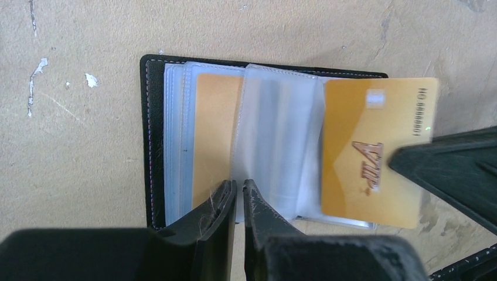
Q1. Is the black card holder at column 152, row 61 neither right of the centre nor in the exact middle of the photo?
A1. Yes

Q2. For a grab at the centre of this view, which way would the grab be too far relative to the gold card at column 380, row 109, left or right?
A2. Left

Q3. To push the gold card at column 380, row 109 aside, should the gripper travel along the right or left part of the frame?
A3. Right

